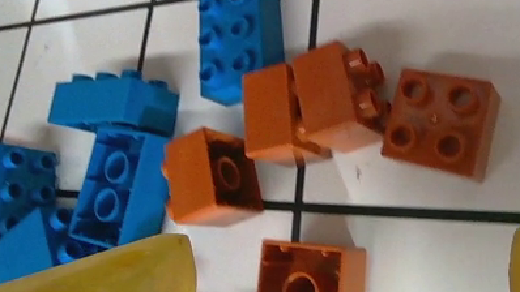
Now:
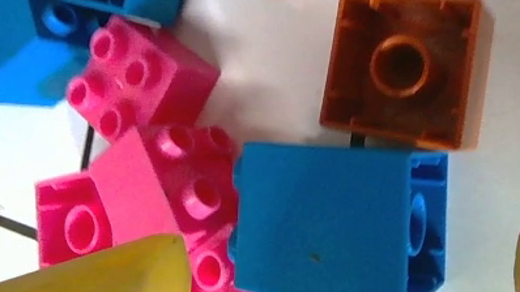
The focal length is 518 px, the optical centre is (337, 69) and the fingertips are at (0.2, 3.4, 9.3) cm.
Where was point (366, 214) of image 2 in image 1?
out of view
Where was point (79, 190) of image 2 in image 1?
out of view
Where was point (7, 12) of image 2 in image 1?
[30, 250]
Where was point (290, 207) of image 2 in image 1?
out of view
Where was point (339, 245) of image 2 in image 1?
out of view
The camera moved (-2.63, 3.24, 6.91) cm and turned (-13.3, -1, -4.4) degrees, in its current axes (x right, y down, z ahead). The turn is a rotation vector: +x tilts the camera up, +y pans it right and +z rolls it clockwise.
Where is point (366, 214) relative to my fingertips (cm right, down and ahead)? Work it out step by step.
In image 1: out of view, so can't triangulate
Depth by eye: about 9.9 cm
Right of the camera = (x - centre x) * depth / focal length = (366 - 337) * 9.9 / 518 = 0.6 cm
Down from the camera = (y - centre y) * depth / focal length = (214 - 69) * 9.9 / 518 = 2.8 cm
From the fingertips = (right, down, depth) - fingertips = (0.6, 2.8, 9.9) - (0.2, 3.4, 9.3) = (0.4, -0.6, 0.6) cm
Between the fingers? maybe
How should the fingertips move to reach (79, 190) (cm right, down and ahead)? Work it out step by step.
In image 1: out of view, so can't triangulate
Depth by eye: about 15.1 cm
Right of the camera = (x - centre x) * depth / focal length = (79 - 337) * 15.1 / 518 = -7.5 cm
Down from the camera = (y - centre y) * depth / focal length = (190 - 69) * 15.1 / 518 = 3.5 cm
From the fingertips = (right, down, depth) - fingertips = (-7.5, 3.5, 15.1) - (0.2, 3.4, 9.3) = (-7.7, 0.1, 5.8) cm
Between the fingers? no
